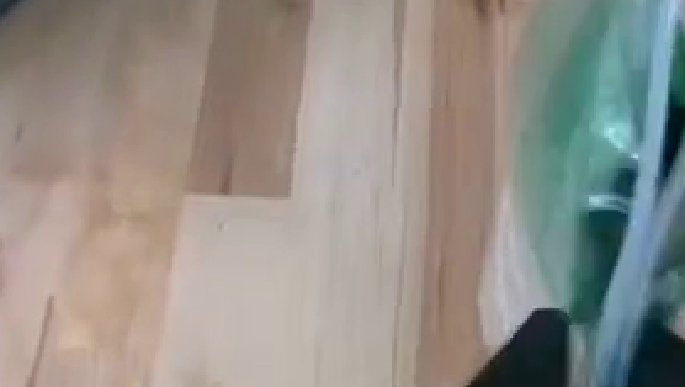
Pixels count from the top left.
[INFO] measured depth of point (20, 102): 39 centimeters
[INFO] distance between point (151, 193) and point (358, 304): 10 centimeters
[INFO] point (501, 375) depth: 8 centimeters
